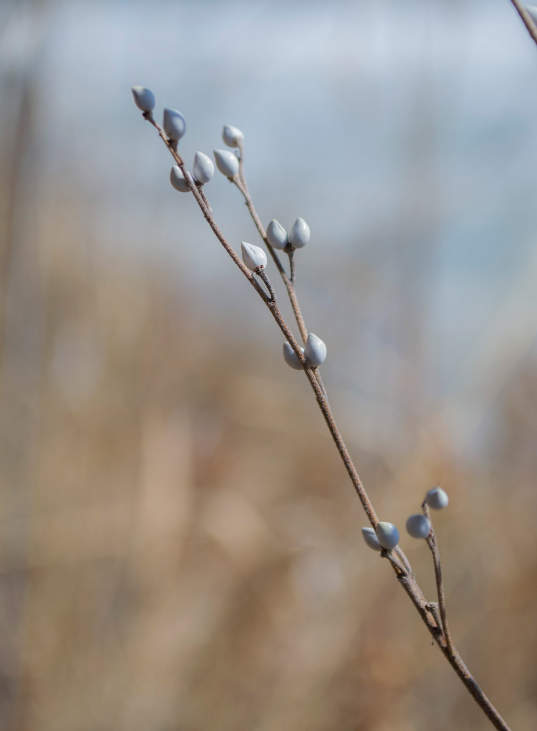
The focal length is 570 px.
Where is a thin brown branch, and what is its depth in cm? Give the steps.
Position in the image: (439, 579)
Opposite edges: (424, 500), (451, 653)
Size in pixels = √((451 − 424)² + (653 − 500)²) = 155 px
Actual size ≈ 1.9 cm
Depth = focal length × actual size / size in pixels = 570 × 1.9 / 155 = 7.0 cm
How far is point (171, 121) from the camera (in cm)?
6.7
